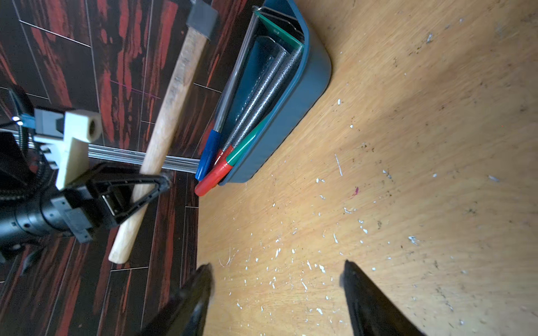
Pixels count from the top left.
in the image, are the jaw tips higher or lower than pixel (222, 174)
lower
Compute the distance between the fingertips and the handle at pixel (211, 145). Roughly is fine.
roughly 357 mm
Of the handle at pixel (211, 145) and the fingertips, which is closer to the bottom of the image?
the fingertips
